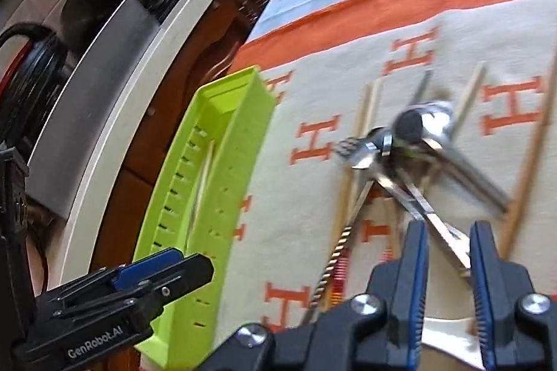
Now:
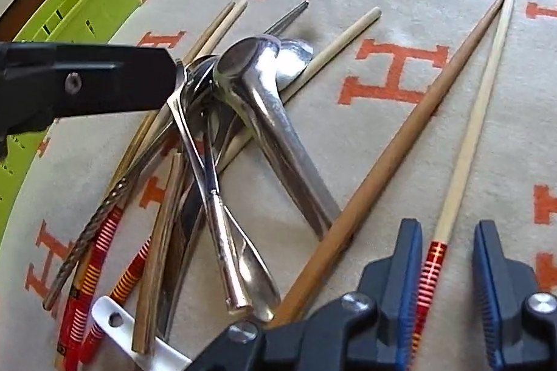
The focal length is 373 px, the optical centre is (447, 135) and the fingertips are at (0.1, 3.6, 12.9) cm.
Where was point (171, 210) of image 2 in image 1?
[398, 234]
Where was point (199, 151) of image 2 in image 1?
[404, 192]
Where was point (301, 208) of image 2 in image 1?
[490, 203]
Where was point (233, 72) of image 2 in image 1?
[412, 137]
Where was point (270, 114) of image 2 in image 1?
[450, 154]
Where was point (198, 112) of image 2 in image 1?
[388, 169]
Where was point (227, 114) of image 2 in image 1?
[412, 164]
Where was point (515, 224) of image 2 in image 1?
out of view
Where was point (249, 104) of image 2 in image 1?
[430, 153]
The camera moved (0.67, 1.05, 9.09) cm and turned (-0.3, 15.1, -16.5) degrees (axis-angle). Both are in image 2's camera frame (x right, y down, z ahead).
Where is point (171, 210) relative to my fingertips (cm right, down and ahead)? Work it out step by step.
Match in image 1: (398, 234)
Lens distortion: too large to triangulate
Depth ≈ 11.5 cm
Right of the camera ≈ -10.9 cm
Down from the camera ≈ 2.9 cm
From the fingertips = (right, down, depth) − fingertips = (-10.9, 2.9, 11.5) − (0.1, 3.6, 12.9) = (-11.0, -0.7, -1.4) cm
Between the fingers? no
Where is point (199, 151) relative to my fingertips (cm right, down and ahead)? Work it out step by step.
Match in image 1: (404, 192)
Lens distortion: too large to triangulate
Depth ≈ 13.4 cm
Right of the camera ≈ -10.6 cm
Down from the camera ≈ 0.7 cm
From the fingertips = (right, down, depth) − fingertips = (-10.6, 0.7, 13.4) − (0.1, 3.6, 12.9) = (-10.7, -2.9, 0.5) cm
Between the fingers? no
